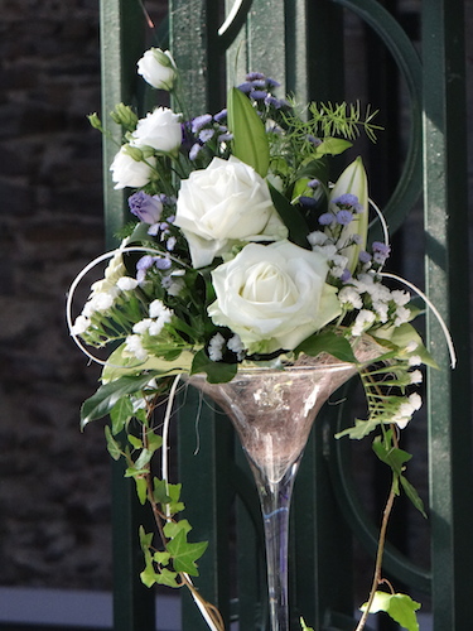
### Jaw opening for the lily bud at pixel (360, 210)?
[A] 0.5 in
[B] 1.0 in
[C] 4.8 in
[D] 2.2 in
B

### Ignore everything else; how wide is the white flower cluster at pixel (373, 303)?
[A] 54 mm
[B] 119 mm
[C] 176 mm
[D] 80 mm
A

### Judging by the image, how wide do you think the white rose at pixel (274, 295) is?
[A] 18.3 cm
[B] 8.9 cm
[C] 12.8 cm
B

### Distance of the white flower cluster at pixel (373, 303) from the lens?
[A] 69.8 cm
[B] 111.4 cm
B

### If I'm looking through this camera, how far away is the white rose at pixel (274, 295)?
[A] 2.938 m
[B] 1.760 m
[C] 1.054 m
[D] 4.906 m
C

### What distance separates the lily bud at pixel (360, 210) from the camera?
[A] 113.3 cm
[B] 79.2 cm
A

